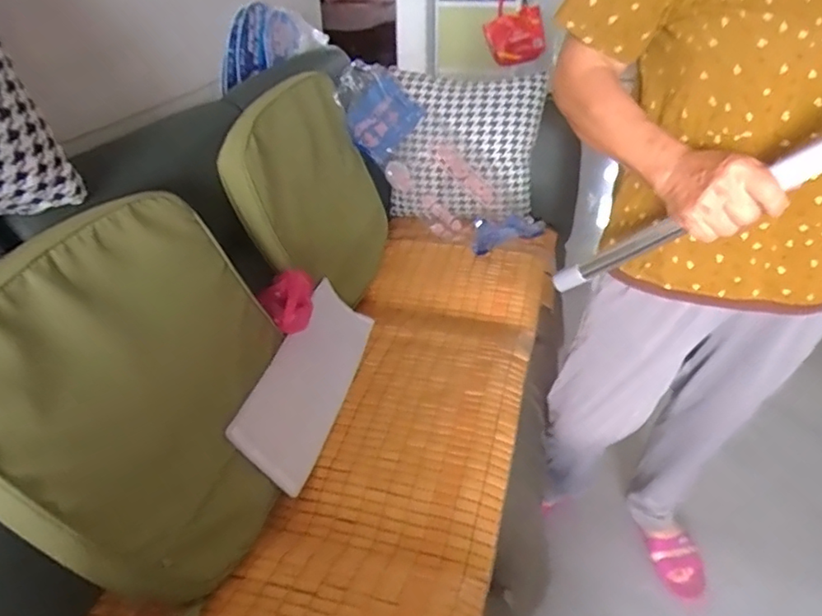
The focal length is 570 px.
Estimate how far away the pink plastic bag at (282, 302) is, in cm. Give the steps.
Edges: (273, 279), (307, 325)
Actual span ≈ 10.0 cm
Span in pixels = sqrt((307 - 273)^2 + (325 - 279)^2) = 57 px
Distance = focal length * actual span / span in pixels = 570 * 10.0 / 57 = 100.0 cm
